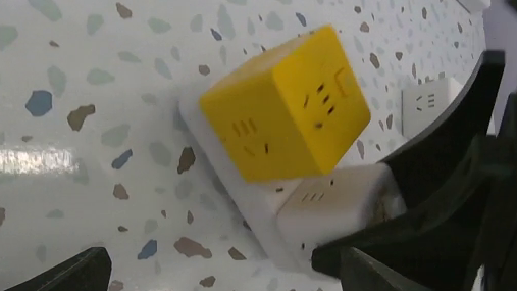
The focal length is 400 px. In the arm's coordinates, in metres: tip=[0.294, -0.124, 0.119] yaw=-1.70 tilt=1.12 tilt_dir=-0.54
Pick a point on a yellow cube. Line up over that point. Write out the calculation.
Yellow cube: at (290, 111)
Where the gripper would land: (109, 250)
Error right in the image ≈ 0.038 m
Error up in the image ≈ 0.063 m
Image right, in the arm's axes = (cos(yaw), sin(yaw)) = (cos(-1.70), sin(-1.70)) = (-0.129, -0.992)
Image up, in the arm's axes = (-sin(yaw), cos(yaw)) = (0.992, -0.129)
Move = error right · image right + error up · image up = 0.038 · (-0.129, -0.992) + 0.063 · (0.992, -0.129) = (0.058, -0.046) m
Goal = tip + move = (0.294, -0.124) + (0.058, -0.046) = (0.352, -0.170) m
Distance to move = √(0.058² + (-0.046)²) = 0.074 m
Lined up before the move (within 0.02 m)? 0.074 ≥ 0.02, so no
